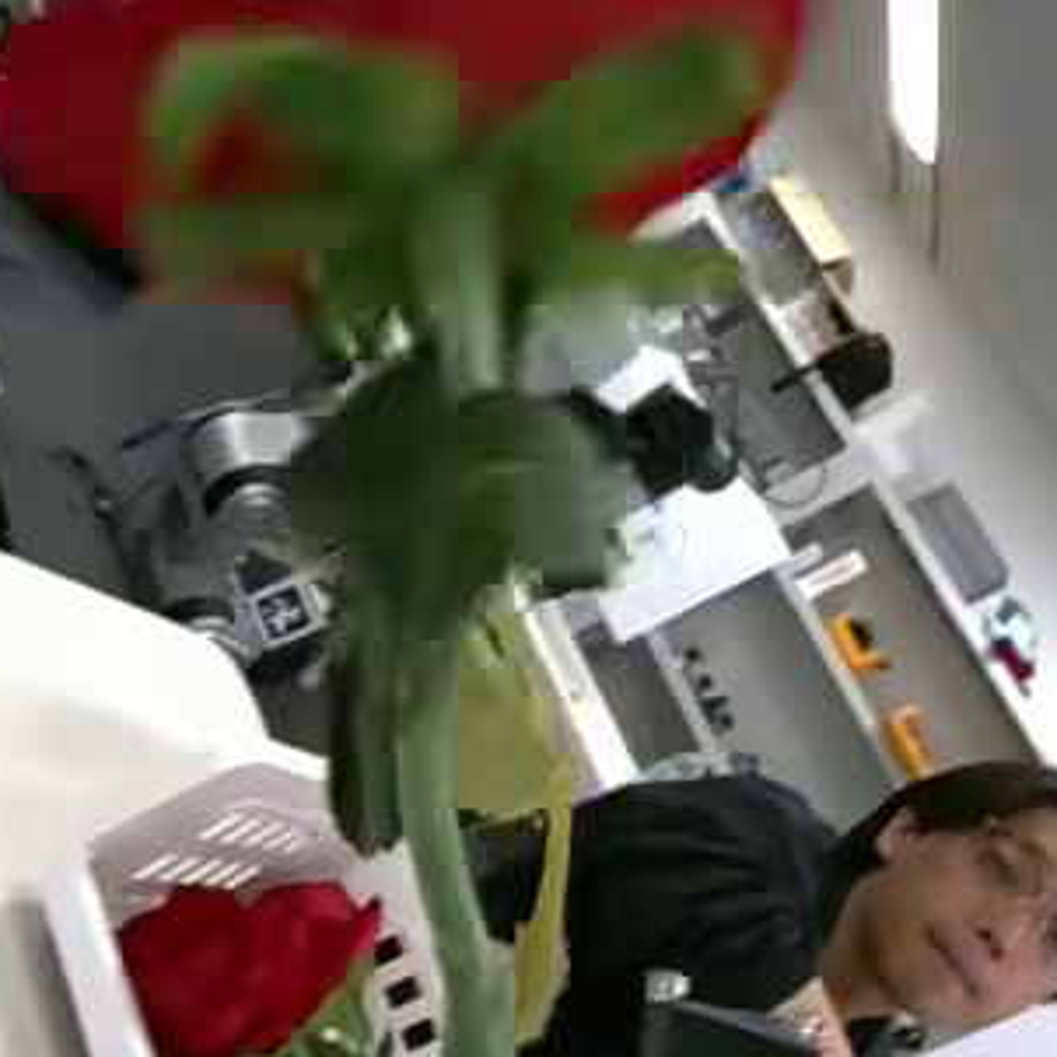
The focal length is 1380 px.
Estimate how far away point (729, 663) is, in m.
5.36
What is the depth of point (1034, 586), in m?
5.25
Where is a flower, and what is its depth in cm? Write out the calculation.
Pixel: (208, 985)
Edges: (247, 906), (252, 1056)
Size in pixels = sqrt((252 - 247)^2 + (1056 - 906)^2) = 150 px
True size: about 6.4 cm
Distance = focal length * true size / size in pixels = 1380 * 6.4 / 150 = 58.9 cm
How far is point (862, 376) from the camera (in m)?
5.51
